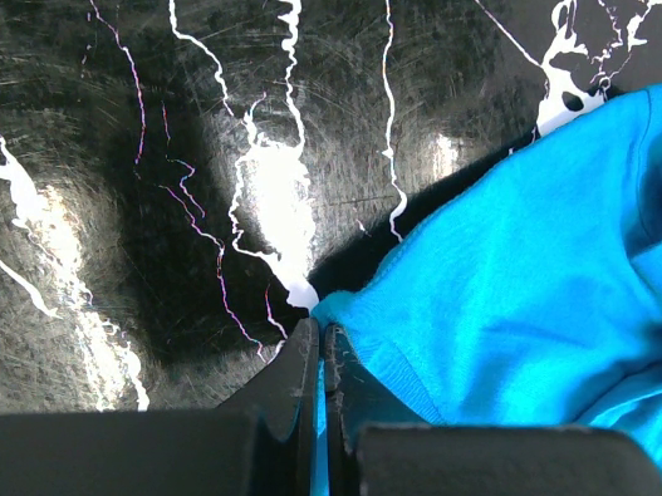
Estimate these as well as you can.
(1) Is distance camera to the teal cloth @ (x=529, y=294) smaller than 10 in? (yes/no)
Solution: Yes
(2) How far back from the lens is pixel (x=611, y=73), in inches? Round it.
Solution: ~6 in
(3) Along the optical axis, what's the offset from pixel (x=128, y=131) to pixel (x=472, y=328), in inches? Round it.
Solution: ~2 in
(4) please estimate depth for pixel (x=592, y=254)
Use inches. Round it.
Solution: ~7 in
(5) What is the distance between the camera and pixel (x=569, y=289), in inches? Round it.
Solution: ~7 in
